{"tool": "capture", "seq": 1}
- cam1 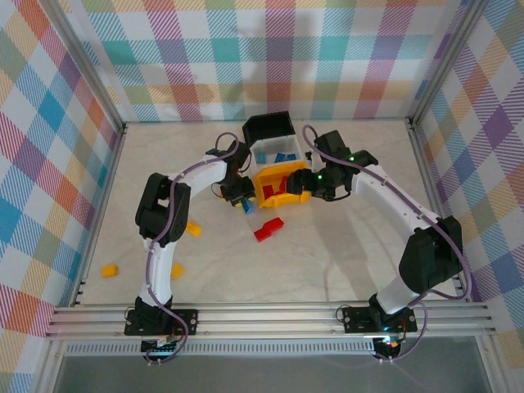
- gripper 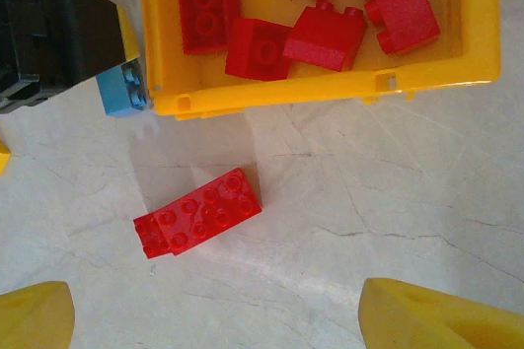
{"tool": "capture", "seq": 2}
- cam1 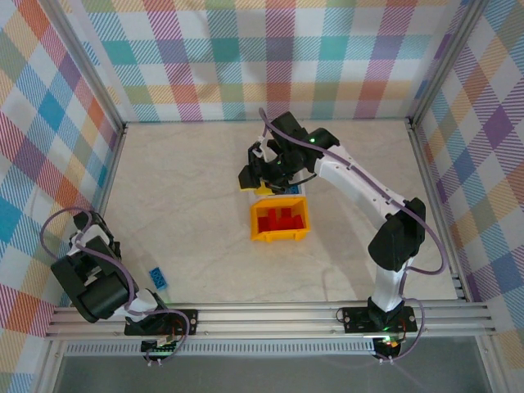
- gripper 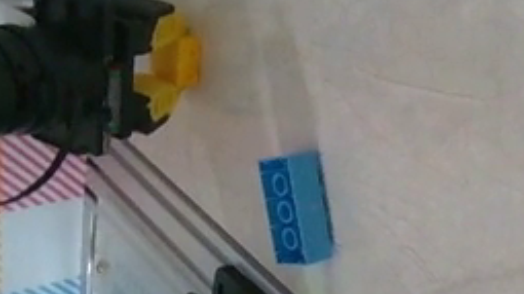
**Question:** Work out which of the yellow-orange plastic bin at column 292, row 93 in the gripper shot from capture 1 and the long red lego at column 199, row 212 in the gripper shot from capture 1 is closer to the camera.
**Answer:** the yellow-orange plastic bin

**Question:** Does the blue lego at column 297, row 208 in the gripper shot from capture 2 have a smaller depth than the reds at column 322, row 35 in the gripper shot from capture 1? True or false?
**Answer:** false

